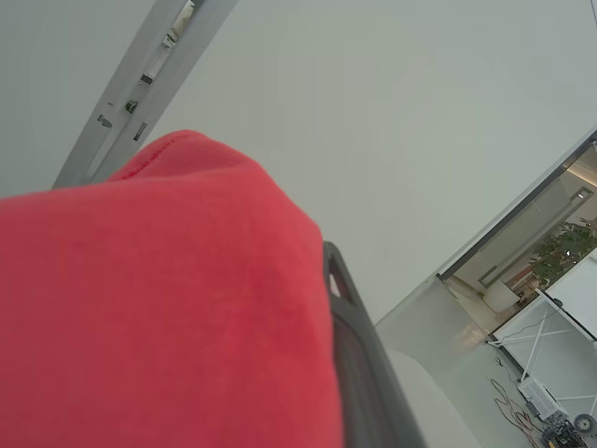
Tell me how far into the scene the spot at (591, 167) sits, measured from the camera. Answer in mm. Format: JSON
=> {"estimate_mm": 4069}
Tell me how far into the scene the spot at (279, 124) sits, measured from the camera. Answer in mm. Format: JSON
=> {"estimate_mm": 656}
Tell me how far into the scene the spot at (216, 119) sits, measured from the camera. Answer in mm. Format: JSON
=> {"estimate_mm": 613}
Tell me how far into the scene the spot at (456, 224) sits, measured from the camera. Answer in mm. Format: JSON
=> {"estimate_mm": 1060}
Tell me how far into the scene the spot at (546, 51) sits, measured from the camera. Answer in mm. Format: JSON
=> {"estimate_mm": 746}
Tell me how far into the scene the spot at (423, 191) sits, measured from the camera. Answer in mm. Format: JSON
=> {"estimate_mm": 910}
